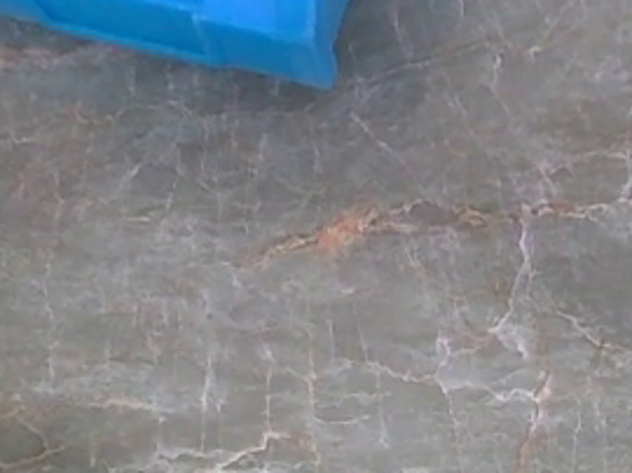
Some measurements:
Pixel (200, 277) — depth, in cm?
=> 31.9
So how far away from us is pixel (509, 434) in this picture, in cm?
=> 28.5
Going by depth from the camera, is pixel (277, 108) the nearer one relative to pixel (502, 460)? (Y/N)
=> N.
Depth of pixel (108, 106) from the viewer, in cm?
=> 34.8
